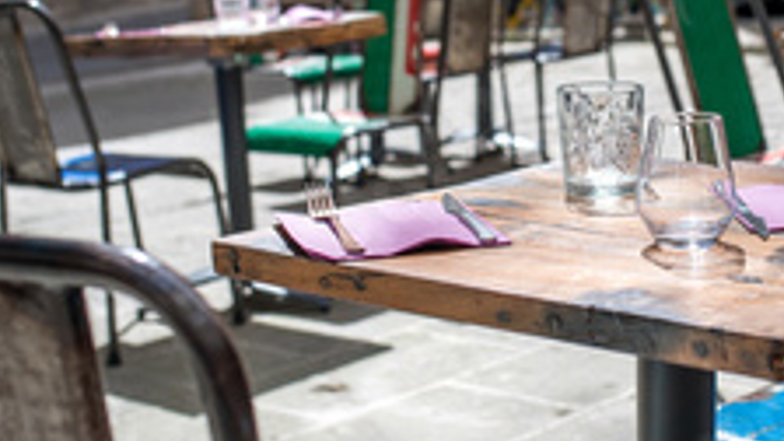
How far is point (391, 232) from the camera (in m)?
1.979
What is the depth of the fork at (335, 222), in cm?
207.5
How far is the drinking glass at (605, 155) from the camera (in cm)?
216.4
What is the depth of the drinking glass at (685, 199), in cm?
190.1
